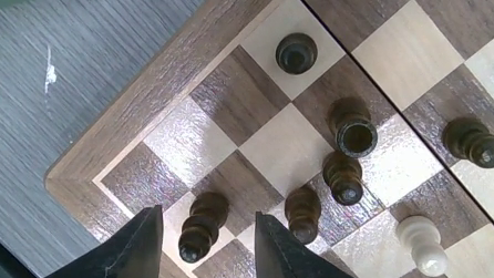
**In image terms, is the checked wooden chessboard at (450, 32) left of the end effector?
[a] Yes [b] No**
[b]

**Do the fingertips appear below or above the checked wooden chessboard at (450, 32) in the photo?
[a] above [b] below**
[b]

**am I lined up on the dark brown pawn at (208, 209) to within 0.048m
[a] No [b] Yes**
[b]

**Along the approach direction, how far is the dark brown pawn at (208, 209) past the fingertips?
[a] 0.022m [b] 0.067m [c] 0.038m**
[a]

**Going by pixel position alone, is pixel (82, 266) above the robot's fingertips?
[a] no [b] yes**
[a]

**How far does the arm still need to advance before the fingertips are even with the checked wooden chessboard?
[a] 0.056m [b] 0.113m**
[a]

